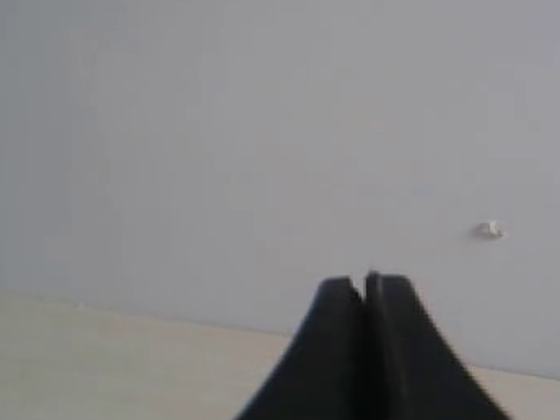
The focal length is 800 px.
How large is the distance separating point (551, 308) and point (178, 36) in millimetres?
377

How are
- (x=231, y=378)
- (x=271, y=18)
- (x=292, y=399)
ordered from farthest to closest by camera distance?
(x=231, y=378), (x=271, y=18), (x=292, y=399)

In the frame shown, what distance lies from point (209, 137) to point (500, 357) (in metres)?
0.312

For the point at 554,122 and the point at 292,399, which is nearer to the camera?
the point at 292,399

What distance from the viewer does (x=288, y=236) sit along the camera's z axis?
2.213ft

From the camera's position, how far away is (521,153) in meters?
0.614

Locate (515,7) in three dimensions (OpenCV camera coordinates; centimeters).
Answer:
(17.3, -14.8, 56.6)

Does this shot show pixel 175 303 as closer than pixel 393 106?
No

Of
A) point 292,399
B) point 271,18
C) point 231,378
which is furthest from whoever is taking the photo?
point 231,378

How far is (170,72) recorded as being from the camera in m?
0.627

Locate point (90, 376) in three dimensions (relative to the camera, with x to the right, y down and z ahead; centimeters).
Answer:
(-14.0, 12.3, 63.8)

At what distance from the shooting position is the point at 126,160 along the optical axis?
665 mm

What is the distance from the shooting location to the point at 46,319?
0.711 meters

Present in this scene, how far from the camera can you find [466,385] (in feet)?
0.284

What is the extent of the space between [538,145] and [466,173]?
0.060 m

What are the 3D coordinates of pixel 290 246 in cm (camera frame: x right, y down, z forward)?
(0.9, 3.0, 67.8)

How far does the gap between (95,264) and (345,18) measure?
0.303 metres

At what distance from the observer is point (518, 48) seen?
0.579 metres

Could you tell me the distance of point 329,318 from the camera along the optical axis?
0.103 m

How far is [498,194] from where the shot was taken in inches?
24.87

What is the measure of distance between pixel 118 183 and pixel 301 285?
17.5 centimetres

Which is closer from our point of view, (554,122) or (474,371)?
(554,122)

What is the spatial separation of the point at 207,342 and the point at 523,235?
0.279 meters
